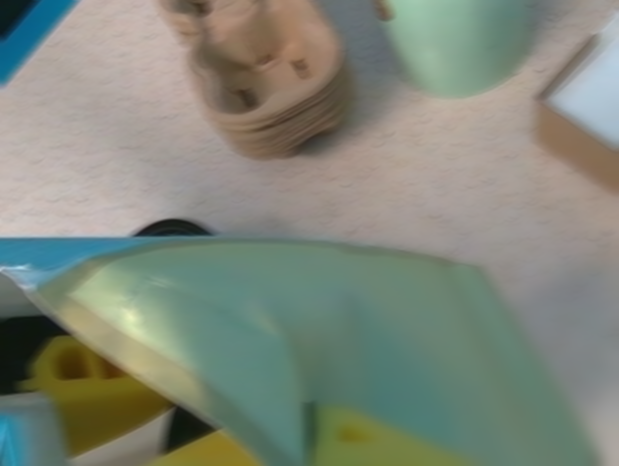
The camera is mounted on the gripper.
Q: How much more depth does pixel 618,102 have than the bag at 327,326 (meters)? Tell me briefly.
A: Along the optical axis, pixel 618,102 is offset behind the bag at 327,326 by 0.236 m.
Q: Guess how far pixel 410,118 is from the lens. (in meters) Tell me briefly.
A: The range from the camera to pixel 410,118 is 0.445 m.
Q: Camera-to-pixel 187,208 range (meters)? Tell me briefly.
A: Seen from the camera, pixel 187,208 lies at a depth of 0.486 m.
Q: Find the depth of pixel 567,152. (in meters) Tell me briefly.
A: From where the picture was taken, pixel 567,152 is about 0.377 m away.
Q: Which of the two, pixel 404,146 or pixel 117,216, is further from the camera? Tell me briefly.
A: Comparing pixel 404,146 with pixel 117,216, the object at greater depth is pixel 117,216.
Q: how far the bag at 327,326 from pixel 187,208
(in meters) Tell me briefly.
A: Measured in 3D, the distance from the bag at 327,326 to pixel 187,208 is 0.392 m.
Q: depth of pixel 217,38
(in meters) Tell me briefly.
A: From the viewpoint of this photo, pixel 217,38 is 0.429 m away.
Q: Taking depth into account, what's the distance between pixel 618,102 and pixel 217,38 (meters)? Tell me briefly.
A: The 3D distance between pixel 618,102 and pixel 217,38 comes to 0.280 m.
